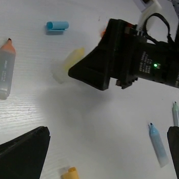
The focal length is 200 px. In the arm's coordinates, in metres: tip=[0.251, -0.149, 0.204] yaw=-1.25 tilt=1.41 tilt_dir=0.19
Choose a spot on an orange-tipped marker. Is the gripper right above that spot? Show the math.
Orange-tipped marker: pixel (1, 69)
Where the gripper would land: (28, 168)
Offset right in the picture ≈ -0.070 m
Offset up in the picture ≈ 0.138 m
Picture right, in the arm's axes = (cos(yaw), sin(yaw)) = (cos(-1.25), sin(-1.25)) = (0.315, -0.949)
Picture up, in the arm's axes = (-sin(yaw), cos(yaw)) = (0.949, 0.315)
Move = offset right × picture right + offset up × picture up = -0.070 × (0.315, -0.949) + 0.138 × (0.949, 0.315) = (0.109, 0.110) m
Goal = tip + move = (0.251, -0.149) + (0.109, 0.110) = (0.360, -0.039) m
Distance to move = √(0.109² + 0.110²) = 0.155 m
Lined up (within 0.02 m)? 0.155 ≥ 0.02, so no
